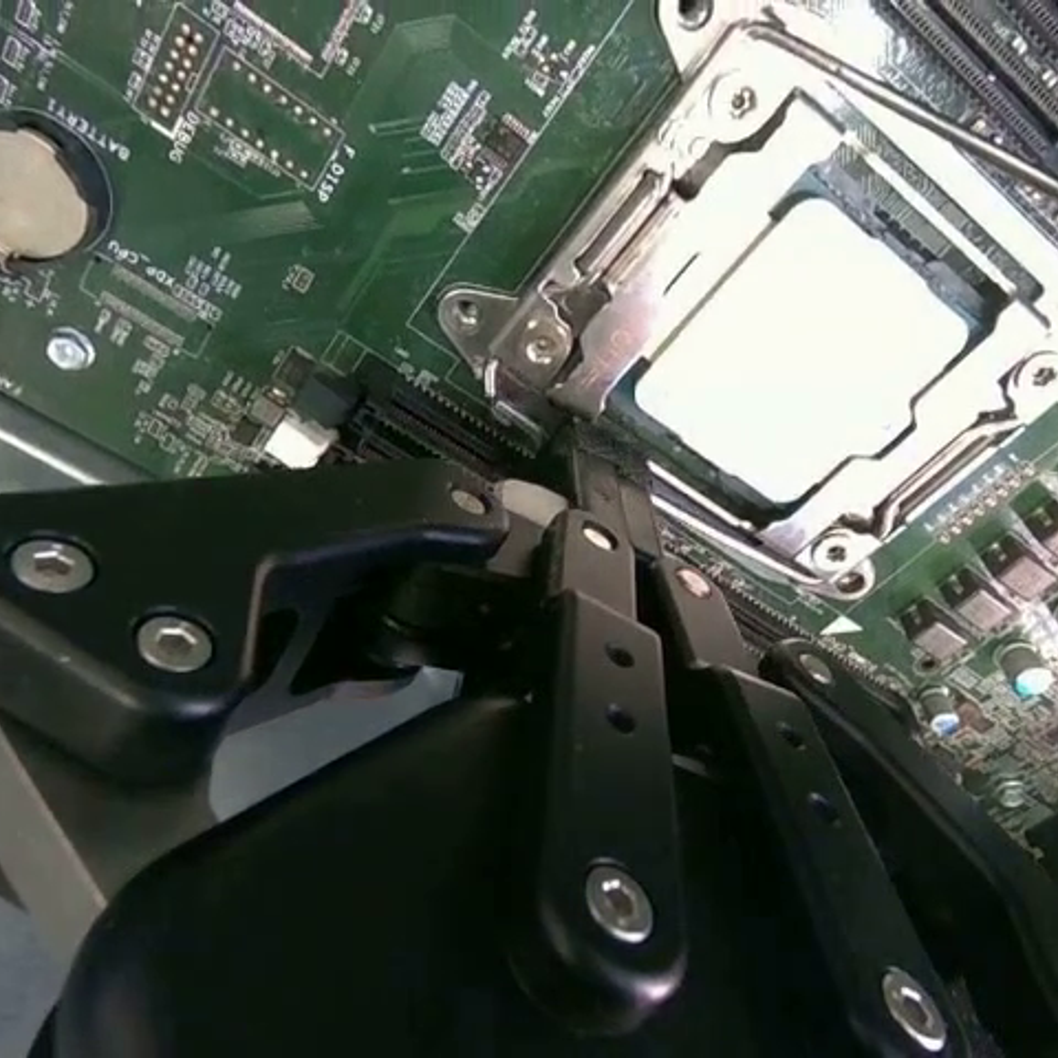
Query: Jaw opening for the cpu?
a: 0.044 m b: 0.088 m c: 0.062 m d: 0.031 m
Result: a: 0.044 m
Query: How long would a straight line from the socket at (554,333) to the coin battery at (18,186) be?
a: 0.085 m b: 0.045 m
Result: a: 0.085 m
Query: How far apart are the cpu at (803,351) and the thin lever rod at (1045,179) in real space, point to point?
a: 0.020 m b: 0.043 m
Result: b: 0.043 m
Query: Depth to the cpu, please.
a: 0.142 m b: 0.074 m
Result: a: 0.142 m
